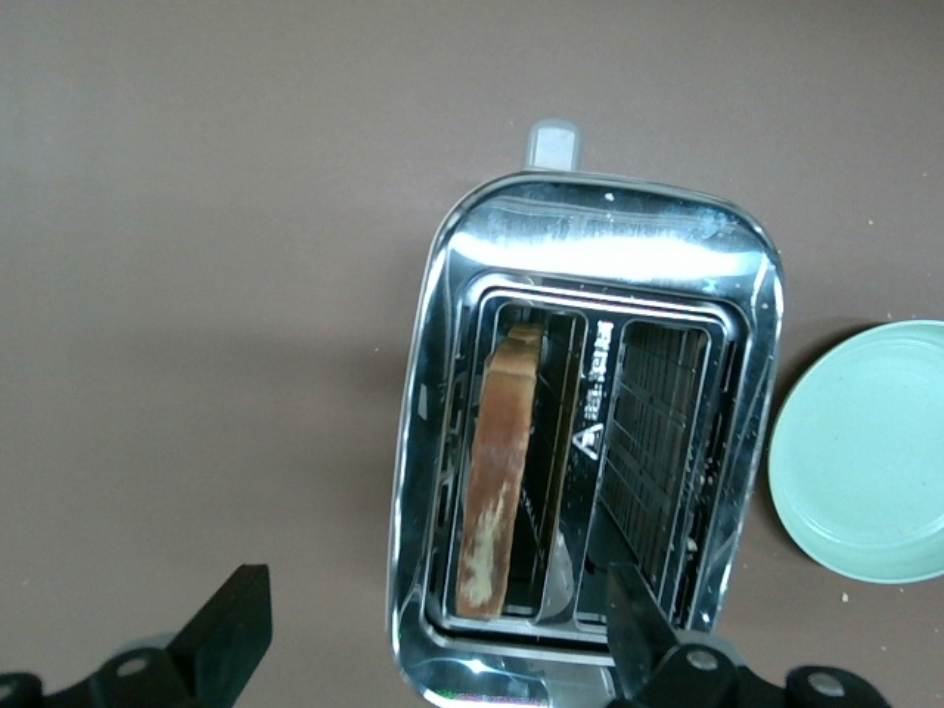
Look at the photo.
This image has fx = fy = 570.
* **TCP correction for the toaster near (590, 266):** 5.6 cm right, 9.4 cm up
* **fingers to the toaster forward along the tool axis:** 7.3 cm
